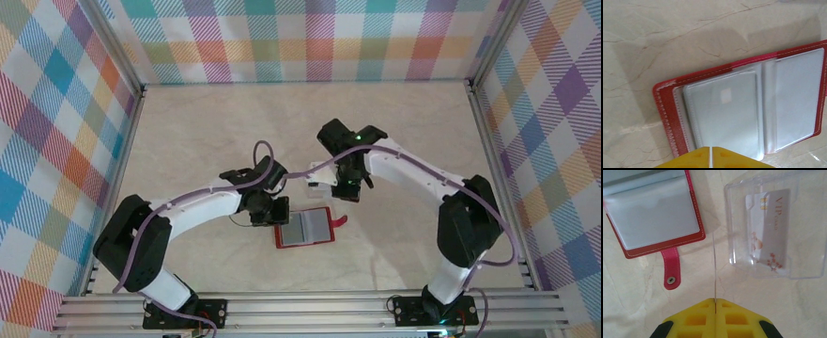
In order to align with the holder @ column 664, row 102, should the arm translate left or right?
Left

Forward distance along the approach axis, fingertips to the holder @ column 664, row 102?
About 25 millimetres

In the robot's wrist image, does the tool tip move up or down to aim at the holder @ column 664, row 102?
Up

